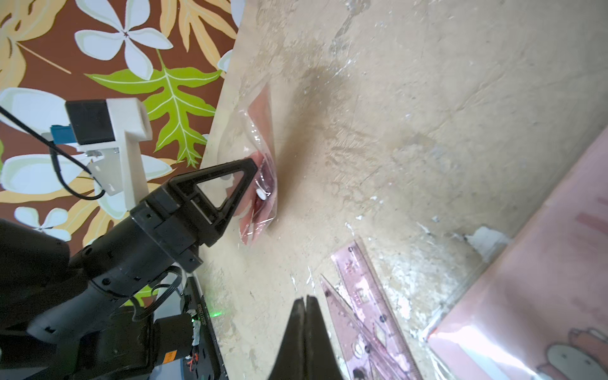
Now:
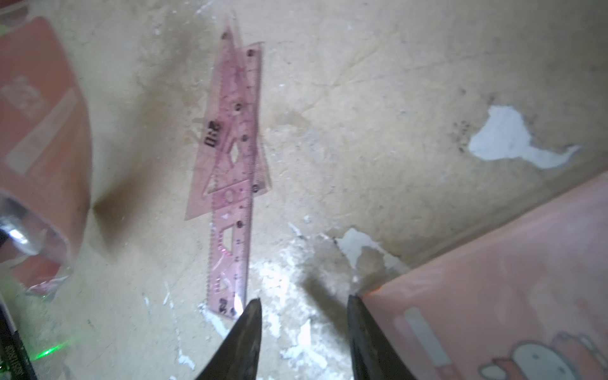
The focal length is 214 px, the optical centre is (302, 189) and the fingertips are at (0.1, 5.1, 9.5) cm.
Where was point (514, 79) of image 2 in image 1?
out of view
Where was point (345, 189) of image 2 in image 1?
[474, 193]
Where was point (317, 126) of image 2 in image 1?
[443, 143]
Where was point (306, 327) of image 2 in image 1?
[437, 312]
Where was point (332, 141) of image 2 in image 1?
[458, 154]
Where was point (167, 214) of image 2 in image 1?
[311, 216]
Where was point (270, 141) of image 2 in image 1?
[398, 158]
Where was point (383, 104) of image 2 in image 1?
[512, 118]
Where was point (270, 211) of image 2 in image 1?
[399, 213]
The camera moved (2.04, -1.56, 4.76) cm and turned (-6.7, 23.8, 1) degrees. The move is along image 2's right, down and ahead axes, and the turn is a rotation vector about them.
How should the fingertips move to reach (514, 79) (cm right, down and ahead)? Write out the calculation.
Same point in image 1: out of view, so can't triangulate
Depth ≈ 8.3 cm
Right of the camera ≈ 8.2 cm
Down from the camera ≈ -4.0 cm
Offset = (right, down, depth) - fingertips = (8.2, -4.0, 8.3) - (0.1, 5.1, 9.5) = (8.1, -9.1, -1.2) cm
Would the fingertips close on that exact spot? no
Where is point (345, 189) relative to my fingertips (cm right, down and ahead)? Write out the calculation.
Same point in image 1: (474, 193)
Lens distortion: small
Corrected for the turn = (474, 193) rotated by (6.7, -23.8, -1) degrees = (360, 167)
Disparity in y = 167 - 189 = -22 px
Pixels from centre = 167 - 189 = -22 px
Depth = (focal length × move down - pixels from centre × move ahead) / disparity = (214 × (-1.56) - (-22) × 4.76) / (-22) = (-333.84 - (-104.72)) / (-22) = -229.12 / (-22) = 10.4 cm
Right of the camera = (x - centre x) × depth / focal length = (345 - 302) × 10.4 / 214 = 2.1 cm
Down from the camera = (y - centre y) × depth / focal length = (189 - 189) × 10.4 / 214 = 0.0 cm
Offset = (right, down, depth) - fingertips = (2.1, 0.0, 10.4) - (0.1, 5.1, 9.5) = (2.0, -5.1, 0.9) cm
Would the fingertips close on that exact spot? no
